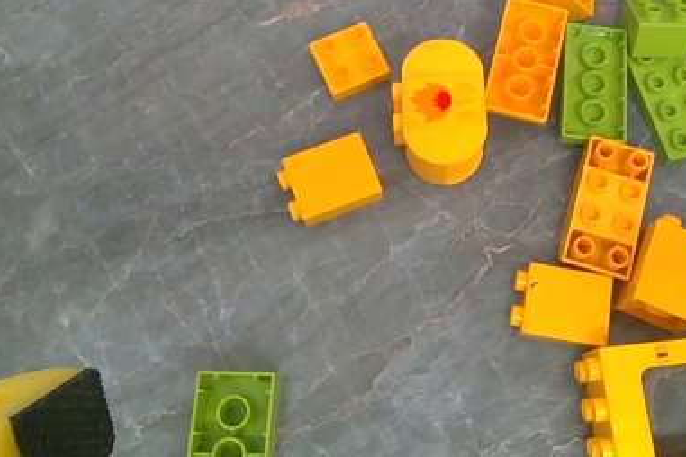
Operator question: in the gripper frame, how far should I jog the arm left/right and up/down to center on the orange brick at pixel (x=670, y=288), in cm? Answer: 9.4 centimetres right / 11.7 centimetres down
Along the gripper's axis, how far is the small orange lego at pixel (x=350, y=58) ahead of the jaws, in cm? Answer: 26.9 centimetres
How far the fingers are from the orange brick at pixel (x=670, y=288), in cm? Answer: 23.3 centimetres
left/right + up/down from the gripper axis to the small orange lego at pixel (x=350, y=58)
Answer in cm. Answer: 5.2 centimetres left / 4.6 centimetres down
